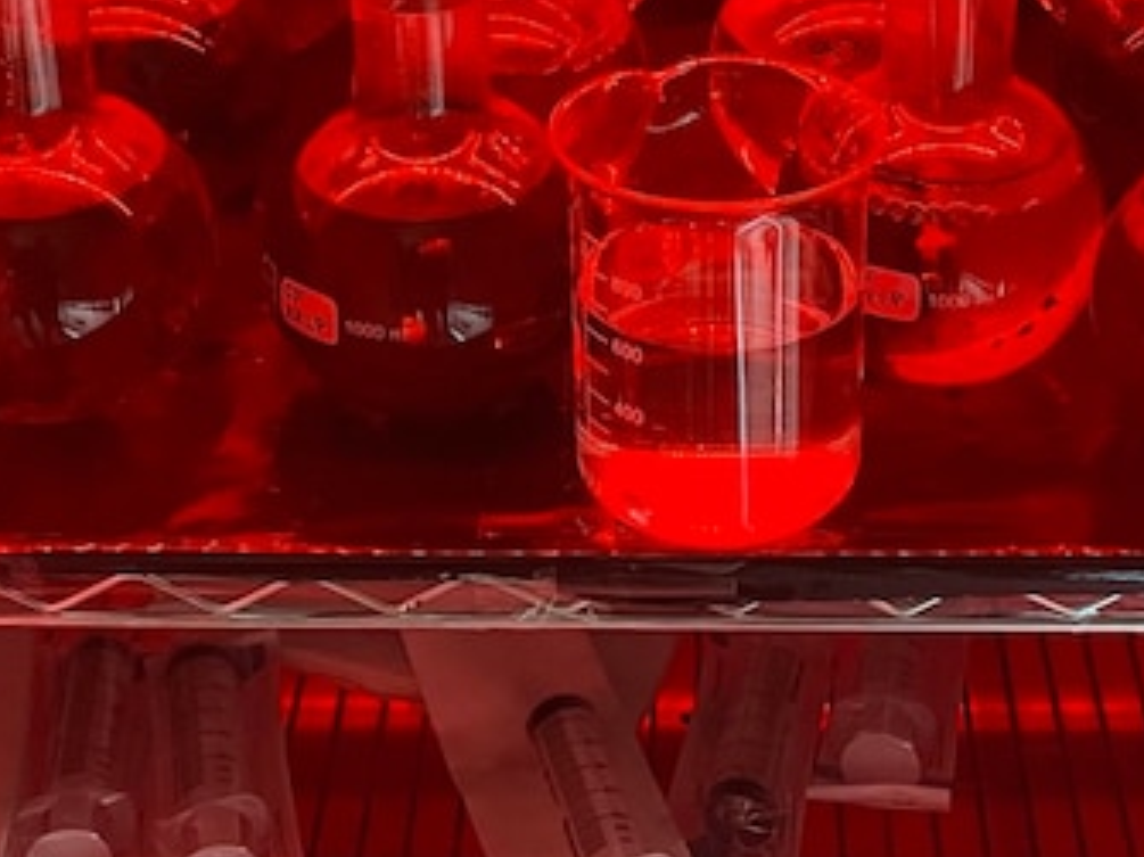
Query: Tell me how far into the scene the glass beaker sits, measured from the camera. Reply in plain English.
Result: Judging by eye, the glass beaker is 144 cm from the camera.
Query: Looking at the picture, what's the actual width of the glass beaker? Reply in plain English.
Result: To grasp the glass beaker, the gripper must open about 10 cm.
